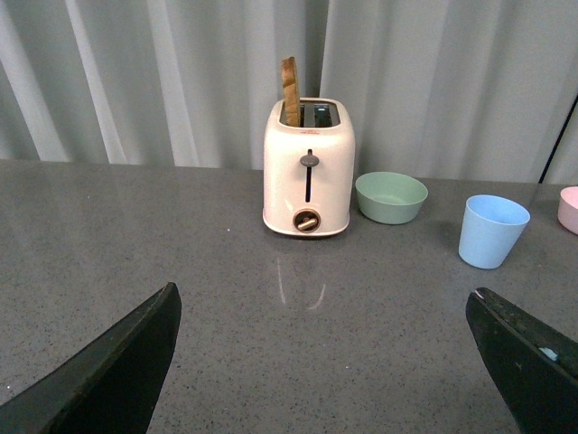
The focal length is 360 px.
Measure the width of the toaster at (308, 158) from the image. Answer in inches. 4.9 inches
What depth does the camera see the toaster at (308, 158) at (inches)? 18.1 inches
